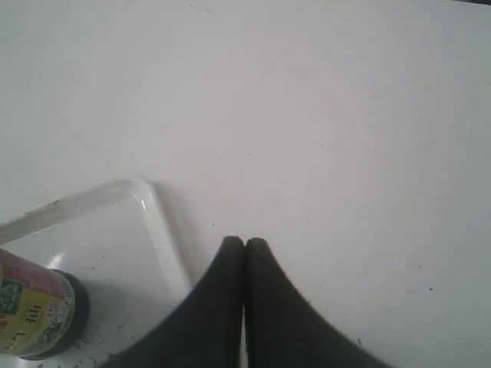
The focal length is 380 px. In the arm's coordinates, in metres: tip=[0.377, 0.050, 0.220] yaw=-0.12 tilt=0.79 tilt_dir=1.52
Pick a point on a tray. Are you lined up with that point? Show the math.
Tray: at (157, 222)
Going straight down, the gripper lands at: (254, 315)
Offset right in the picture ≈ -0.088 m
Offset up in the picture ≈ 0.077 m
Picture right, in the arm's axes = (cos(yaw), sin(yaw)) = (cos(-0.12), sin(-0.12)) = (0.993, -0.120)
Picture up, in the arm's axes = (-sin(yaw), cos(yaw)) = (0.120, 0.993)
Move = offset right * picture right + offset up * picture up = -0.088 * (0.993, -0.120) + 0.077 * (0.120, 0.993) = (-0.078, 0.087) m
Target = tip + move = (0.377, 0.050) + (-0.078, 0.087) = (0.299, 0.137) m
Length of the move = sqrt((-0.078)^2 + 0.087^2) = 0.117 m
Lined up (within 0.02 m)? 0.117 >= 0.02, so no
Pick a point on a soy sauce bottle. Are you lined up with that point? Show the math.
Soy sauce bottle: at (34, 314)
Going straight down, the gripper lands at: (254, 315)
Offset right in the picture ≈ -0.132 m
Offset up in the picture ≈ -0.007 m
Picture right, in the arm's axes = (cos(yaw), sin(yaw)) = (cos(-0.12), sin(-0.12)) = (0.993, -0.120)
Picture up, in the arm's axes = (-sin(yaw), cos(yaw)) = (0.120, 0.993)
Move = offset right * picture right + offset up * picture up = -0.132 * (0.993, -0.120) + (-0.007) * (0.120, 0.993) = (-0.132, 0.009) m
Target = tip + move = (0.377, 0.050) + (-0.132, 0.009) = (0.245, 0.059) m
Length of the move = sqrt((-0.132)^2 + 0.009^2) = 0.132 m
Lined up (within 0.02 m)? 0.132 >= 0.02, so no
